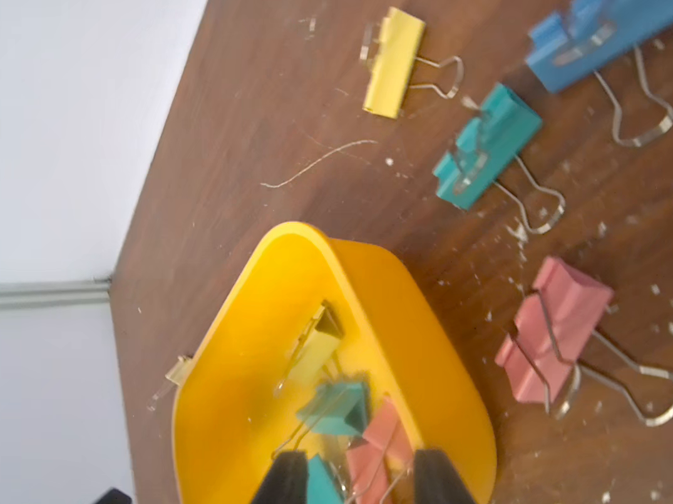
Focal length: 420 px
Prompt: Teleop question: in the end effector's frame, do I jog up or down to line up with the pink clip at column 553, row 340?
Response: Down.

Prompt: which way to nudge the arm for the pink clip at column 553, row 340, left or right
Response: Right.

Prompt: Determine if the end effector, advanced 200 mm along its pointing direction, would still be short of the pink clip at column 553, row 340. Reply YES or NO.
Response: NO.

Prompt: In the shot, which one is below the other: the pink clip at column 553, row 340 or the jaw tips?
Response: The jaw tips.

